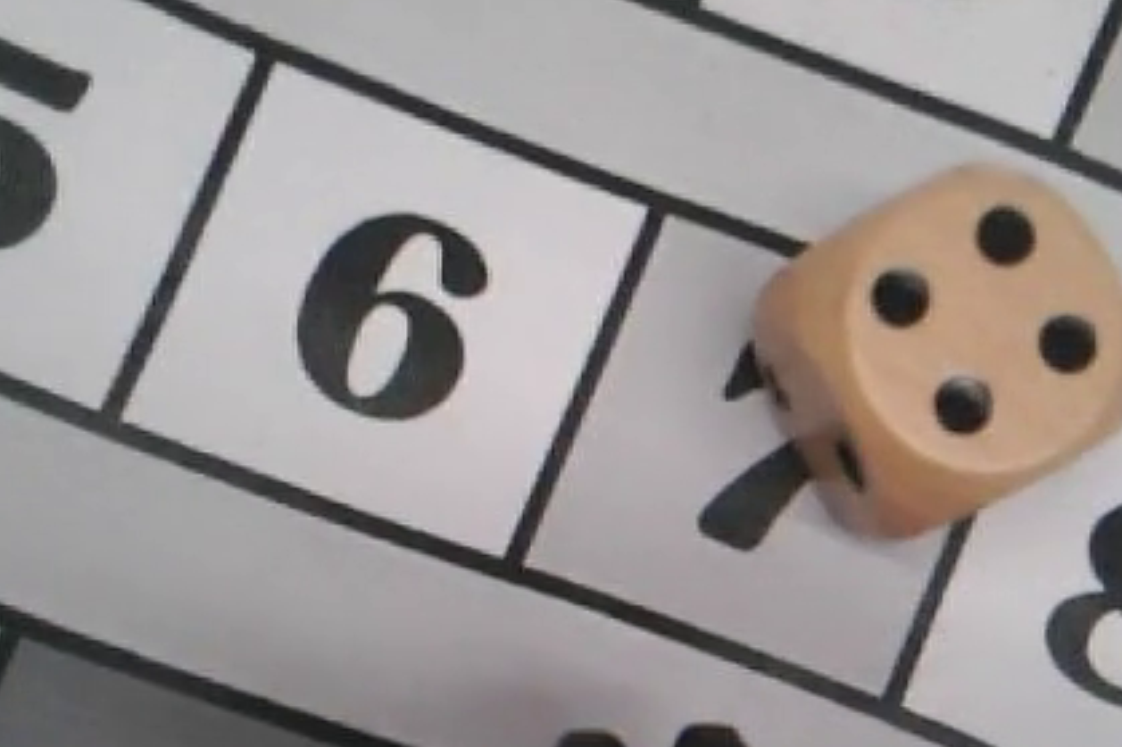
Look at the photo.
**Question:** Width of the die please.
**Answer:** 37 mm

**Question:** So how far away from us is the die in this picture?
**Answer:** 123 mm

